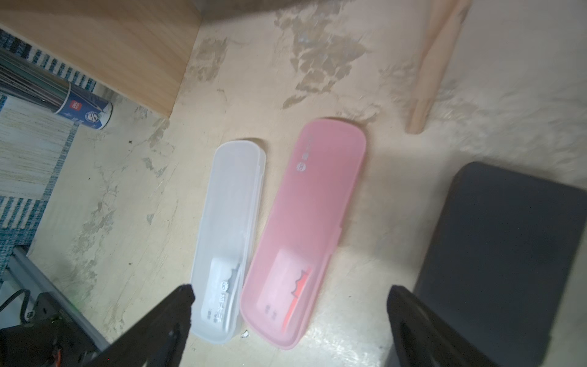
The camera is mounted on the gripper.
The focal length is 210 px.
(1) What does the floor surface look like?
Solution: It's pale beige with patchy, darker grey-brown blotches.
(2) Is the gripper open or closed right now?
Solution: Open
(3) From the floor pink case at [311, 228], how far is the spot at [151, 69] in cm?
Solution: 35 centimetres
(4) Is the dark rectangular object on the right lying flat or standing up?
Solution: Lying flat
